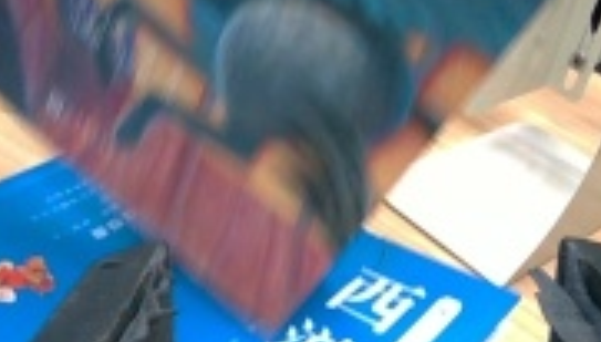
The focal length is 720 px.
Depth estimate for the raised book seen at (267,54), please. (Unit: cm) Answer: It's about 19.1 cm away.
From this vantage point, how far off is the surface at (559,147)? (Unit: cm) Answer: Depth: 40.2 cm.
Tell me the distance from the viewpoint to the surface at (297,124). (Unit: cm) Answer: Maybe 19.3 cm.
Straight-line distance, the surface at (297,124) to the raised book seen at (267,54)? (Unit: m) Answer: It comes to 0.020 m.
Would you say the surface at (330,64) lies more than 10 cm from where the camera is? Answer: Yes.
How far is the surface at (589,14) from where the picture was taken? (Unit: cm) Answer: Roughly 39.0 cm from the viewpoint.
